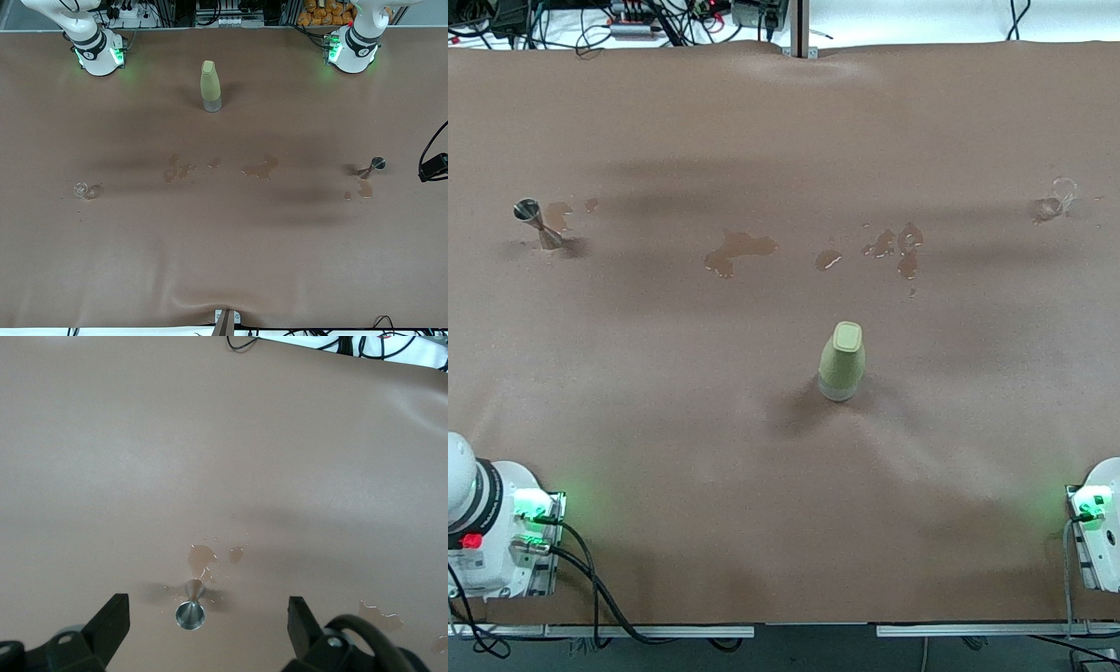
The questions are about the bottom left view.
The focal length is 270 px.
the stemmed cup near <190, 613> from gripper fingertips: 12 inches
